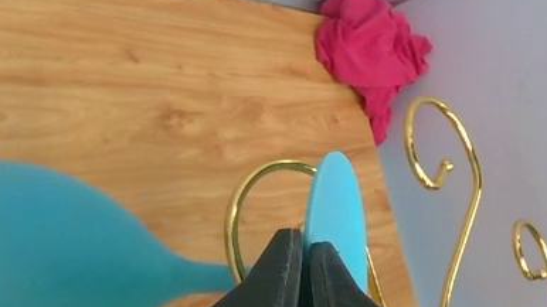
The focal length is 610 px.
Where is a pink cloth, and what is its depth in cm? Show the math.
Position in the image: (371, 51)
Opposite edges: (322, 8), (400, 90)
Size in pixels = √((400 - 322)² + (90 - 8)²) = 113 px
True size ≈ 15.9 cm
Distance = focal length × true size / size in pixels = 610 × 15.9 / 113 = 85.8 cm
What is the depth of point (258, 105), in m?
0.700
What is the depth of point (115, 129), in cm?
53.9
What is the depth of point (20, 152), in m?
0.467
